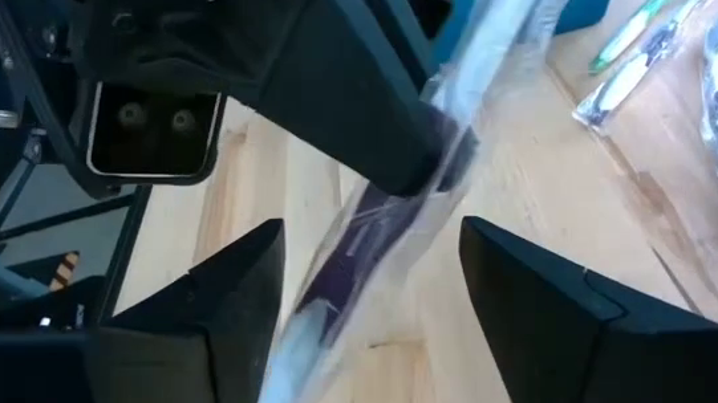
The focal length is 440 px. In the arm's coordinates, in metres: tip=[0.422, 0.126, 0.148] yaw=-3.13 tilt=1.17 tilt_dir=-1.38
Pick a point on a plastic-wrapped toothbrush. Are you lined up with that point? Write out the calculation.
Plastic-wrapped toothbrush: pixel (657, 48)
Where the gripper would land if lowered straight down: (383, 239)
Gap right in the picture ≈ 0.179 m
Gap up in the picture ≈ 0.224 m
Picture right, in the arm's axes = (cos(yaw), sin(yaw)) = (cos(-3.13), sin(-3.13)) = (-1.000, -0.012)
Picture up, in the arm's axes = (-sin(yaw), cos(yaw)) = (0.012, -1.000)
Move = gap right · picture right + gap up · picture up = 0.179 · (-1.000, -0.012) + 0.224 · (0.012, -1.000) = (-0.176, -0.226) m
New position = tip + move = (0.422, 0.126) + (-0.176, -0.226) = (0.246, -0.100) m
Length of the move = √((-0.176)² + (-0.226)²) = 0.286 m
Lined up (within 0.02 m)? 0.286 ≥ 0.02, so no
